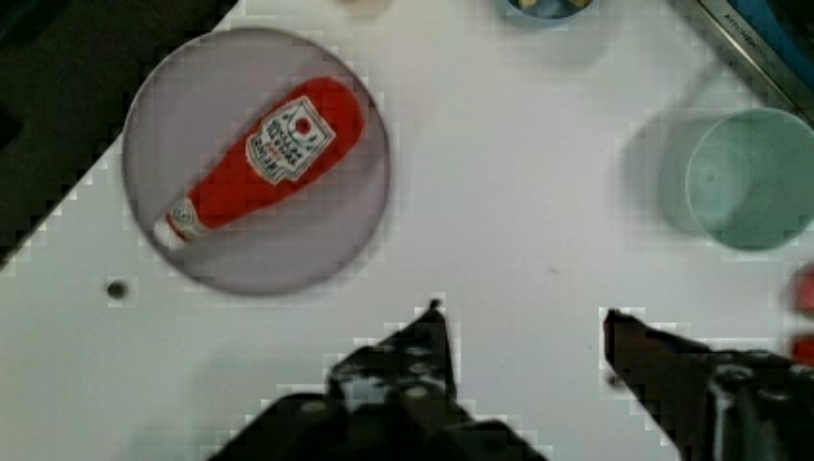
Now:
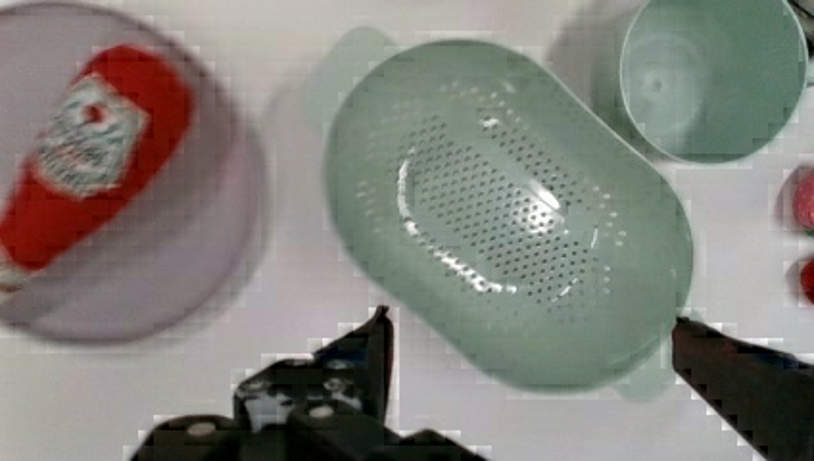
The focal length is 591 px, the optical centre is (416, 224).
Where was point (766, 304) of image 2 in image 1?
[545, 271]
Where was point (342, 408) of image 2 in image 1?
on the gripper
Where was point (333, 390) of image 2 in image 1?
on the gripper
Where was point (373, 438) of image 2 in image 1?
on the gripper
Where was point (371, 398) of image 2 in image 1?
on the gripper
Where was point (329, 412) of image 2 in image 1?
on the gripper
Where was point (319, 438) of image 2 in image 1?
on the gripper
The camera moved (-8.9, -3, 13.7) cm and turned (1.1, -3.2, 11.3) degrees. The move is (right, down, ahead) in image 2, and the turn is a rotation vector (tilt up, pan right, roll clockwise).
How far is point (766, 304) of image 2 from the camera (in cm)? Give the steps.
Match in image 1: (545, 271)
Lens distortion: small
Corrected for the turn = (545, 271) rotated by (-1.1, 3.2, -11.3) degrees = (588, 253)
Parallax in x = 588 − 766 = -178 px
Pixels from centre = 588 − 416 = 172 px
Depth = (focal length × move right − pixels from centre × move ahead) ÷ parallax = (591 × (-8.9) − 172 × 13.7) ÷ (-178) = (-5259.9 − 2356.4) ÷ (-178) = -7616.3 ÷ (-178) = 42.8 cm
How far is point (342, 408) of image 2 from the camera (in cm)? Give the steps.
Match in image 1: it moves with the camera, so can't triangulate
Estimated depth ≈ 10.2 cm
